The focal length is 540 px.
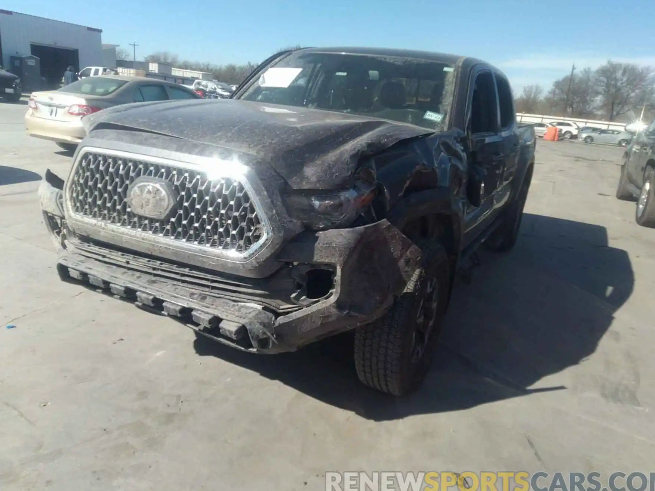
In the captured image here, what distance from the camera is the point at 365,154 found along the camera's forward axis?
2434mm

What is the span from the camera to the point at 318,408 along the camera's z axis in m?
2.89

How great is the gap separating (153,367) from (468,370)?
1.93 m

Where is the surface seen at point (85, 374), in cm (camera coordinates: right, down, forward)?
(-136, 72, 304)

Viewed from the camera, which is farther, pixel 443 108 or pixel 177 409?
pixel 443 108

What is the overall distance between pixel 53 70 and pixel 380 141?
44.5 metres

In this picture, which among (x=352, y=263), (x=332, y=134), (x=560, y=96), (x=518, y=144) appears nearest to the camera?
(x=352, y=263)

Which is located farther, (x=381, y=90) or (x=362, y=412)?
(x=381, y=90)

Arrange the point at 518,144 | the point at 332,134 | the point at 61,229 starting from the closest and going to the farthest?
the point at 332,134 → the point at 61,229 → the point at 518,144

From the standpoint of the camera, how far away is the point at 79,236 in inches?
115

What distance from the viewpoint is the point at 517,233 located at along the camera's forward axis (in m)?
6.24

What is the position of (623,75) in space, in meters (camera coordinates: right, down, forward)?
(38.15, -21.89, 68.85)

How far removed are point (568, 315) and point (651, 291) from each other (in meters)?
1.32

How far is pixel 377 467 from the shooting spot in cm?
249

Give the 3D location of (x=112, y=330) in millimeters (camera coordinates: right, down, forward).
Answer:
(-1411, 560, 3550)

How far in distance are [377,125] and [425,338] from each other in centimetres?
124

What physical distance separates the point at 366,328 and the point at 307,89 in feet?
6.69

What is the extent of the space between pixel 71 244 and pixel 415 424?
6.84ft

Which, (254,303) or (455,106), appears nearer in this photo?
(254,303)

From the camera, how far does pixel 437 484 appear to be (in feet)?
8.00

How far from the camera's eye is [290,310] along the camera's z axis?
2326mm

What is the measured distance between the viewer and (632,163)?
9222mm

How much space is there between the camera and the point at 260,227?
7.56 feet
